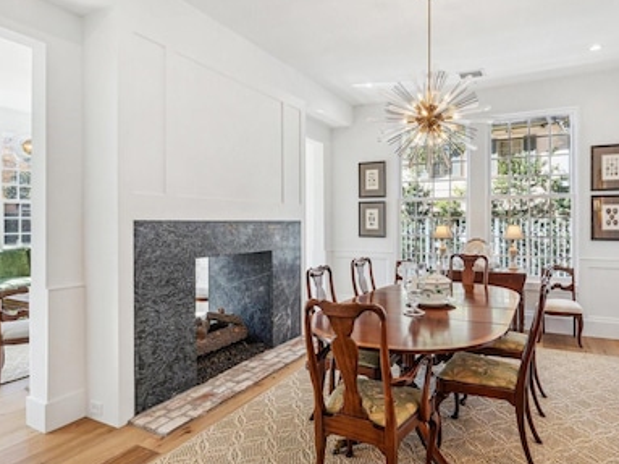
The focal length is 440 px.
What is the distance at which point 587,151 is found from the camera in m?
4.74

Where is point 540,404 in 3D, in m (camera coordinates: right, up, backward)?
(1.65, -1.23, -2.98)

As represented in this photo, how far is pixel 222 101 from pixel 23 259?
4.37 m

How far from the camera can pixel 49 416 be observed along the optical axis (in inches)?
113

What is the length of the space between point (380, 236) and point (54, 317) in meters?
4.18

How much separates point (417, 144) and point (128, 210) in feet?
7.29

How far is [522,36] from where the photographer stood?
3.83 m

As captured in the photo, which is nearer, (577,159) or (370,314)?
(370,314)

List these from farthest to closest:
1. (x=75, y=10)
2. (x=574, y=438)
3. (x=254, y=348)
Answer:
1. (x=254, y=348)
2. (x=75, y=10)
3. (x=574, y=438)

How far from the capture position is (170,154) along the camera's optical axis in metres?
3.28

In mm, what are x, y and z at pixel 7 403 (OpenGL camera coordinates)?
(-2190, -1251, -3323)

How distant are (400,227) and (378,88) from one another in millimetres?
1880

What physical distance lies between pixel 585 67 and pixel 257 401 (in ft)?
15.5

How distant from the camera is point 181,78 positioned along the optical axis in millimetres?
3380

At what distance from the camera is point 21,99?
6105 mm

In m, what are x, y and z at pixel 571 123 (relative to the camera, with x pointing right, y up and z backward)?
(3.07, 1.26, -4.89)

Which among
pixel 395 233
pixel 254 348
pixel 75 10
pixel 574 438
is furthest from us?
pixel 395 233

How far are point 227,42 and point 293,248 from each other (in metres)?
2.09

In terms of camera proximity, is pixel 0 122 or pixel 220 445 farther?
pixel 0 122

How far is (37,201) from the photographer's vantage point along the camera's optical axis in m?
2.88

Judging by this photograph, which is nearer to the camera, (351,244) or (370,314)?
(370,314)

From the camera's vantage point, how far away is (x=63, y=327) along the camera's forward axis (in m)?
2.95

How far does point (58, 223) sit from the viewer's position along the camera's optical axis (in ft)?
9.58
